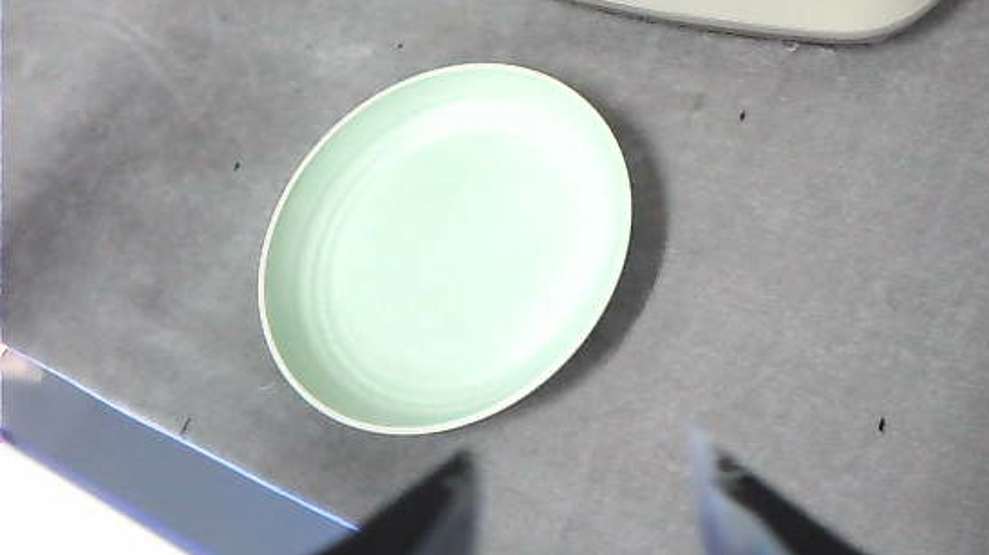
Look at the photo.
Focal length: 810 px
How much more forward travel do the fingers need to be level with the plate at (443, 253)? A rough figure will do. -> Roughly 0.28m.
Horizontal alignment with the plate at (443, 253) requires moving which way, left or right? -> Left.
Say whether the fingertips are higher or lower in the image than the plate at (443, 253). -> Lower.
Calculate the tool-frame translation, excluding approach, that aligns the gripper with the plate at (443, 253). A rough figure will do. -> Left: 0.07m; down: 0.05m.
